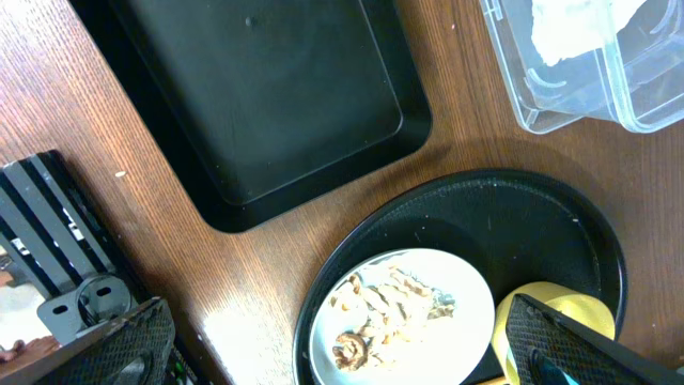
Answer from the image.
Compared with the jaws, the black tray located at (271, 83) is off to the left.
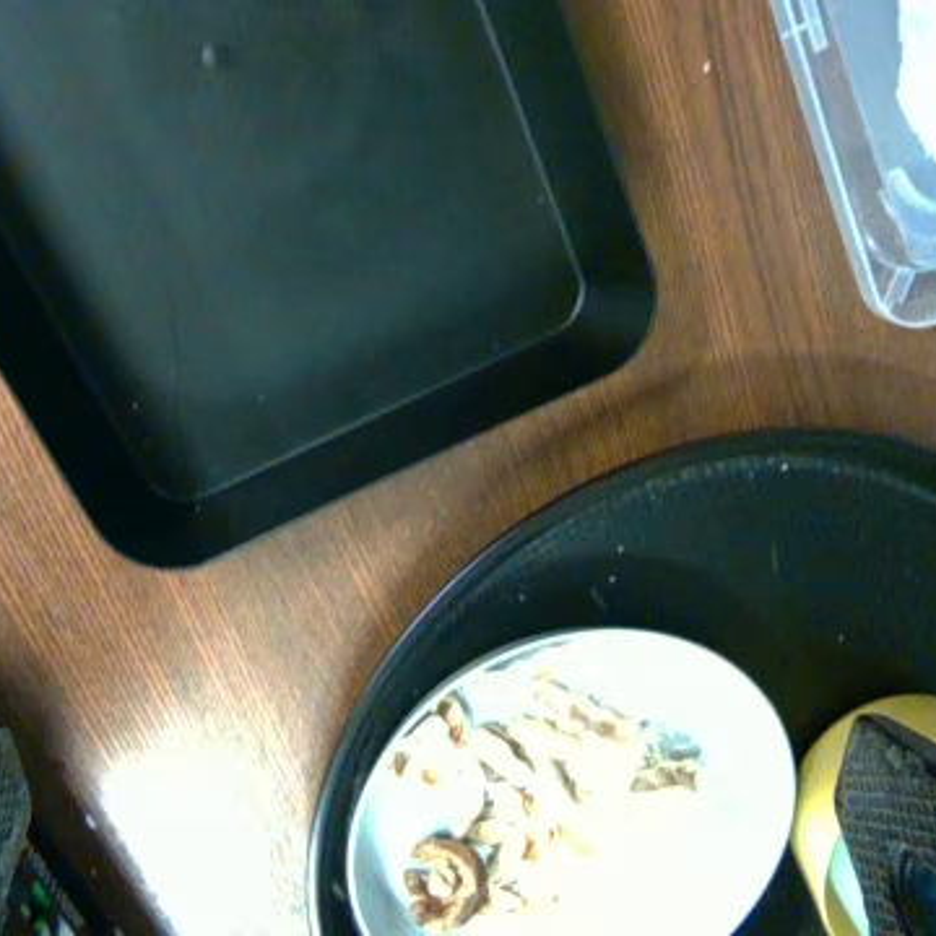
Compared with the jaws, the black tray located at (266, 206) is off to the left.
